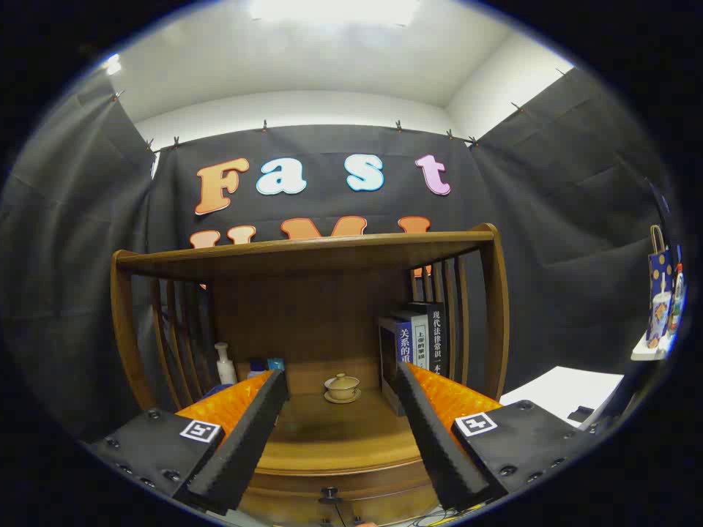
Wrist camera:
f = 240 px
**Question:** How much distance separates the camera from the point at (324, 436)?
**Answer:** 0.346m

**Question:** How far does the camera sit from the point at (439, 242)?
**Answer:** 0.324m

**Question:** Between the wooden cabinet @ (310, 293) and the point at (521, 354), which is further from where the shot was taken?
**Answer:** The point at (521, 354)

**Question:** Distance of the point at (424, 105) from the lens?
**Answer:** 1.714m

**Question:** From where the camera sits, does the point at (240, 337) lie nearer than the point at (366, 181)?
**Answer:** Yep

